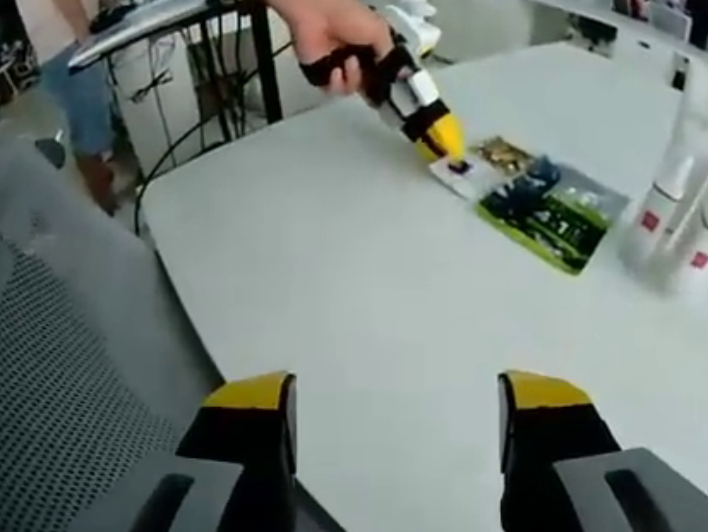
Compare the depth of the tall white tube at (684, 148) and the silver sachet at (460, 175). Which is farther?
silver sachet
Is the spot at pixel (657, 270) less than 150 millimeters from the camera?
no
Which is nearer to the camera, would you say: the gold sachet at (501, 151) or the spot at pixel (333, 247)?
spot at pixel (333, 247)
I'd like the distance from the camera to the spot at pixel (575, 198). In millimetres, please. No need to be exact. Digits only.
321
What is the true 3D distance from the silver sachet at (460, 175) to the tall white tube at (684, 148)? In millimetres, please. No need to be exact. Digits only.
229
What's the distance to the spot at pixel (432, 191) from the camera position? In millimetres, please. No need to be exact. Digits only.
343
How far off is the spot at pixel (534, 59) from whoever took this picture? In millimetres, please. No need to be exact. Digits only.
660
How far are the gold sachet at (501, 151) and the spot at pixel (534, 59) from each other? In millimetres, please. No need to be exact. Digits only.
494
